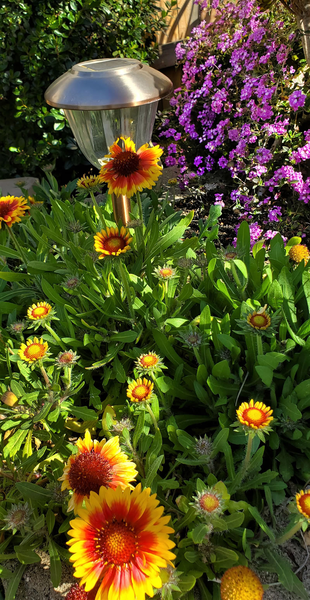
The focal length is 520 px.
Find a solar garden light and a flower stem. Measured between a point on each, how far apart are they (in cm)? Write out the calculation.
Solar garden light: at (109, 107), depth ≈ 53.5 cm
Flower stem: at (126, 288), depth ≈ 55.8 cm
Gap in the image plane ≈ 18.5 cm
Depth gap = 55.8 − 53.5 = 2.3 cm
Distance = √(gap in the image plane² + depth gap²) = √(18.5² + 2.3²) = 18.6 cm
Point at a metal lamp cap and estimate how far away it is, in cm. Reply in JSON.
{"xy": [108, 86], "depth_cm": 54.0}
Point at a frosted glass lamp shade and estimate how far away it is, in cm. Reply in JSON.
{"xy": [111, 128], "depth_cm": 60.9}
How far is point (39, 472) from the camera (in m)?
0.540
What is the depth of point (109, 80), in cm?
54.5
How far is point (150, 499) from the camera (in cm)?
36.4
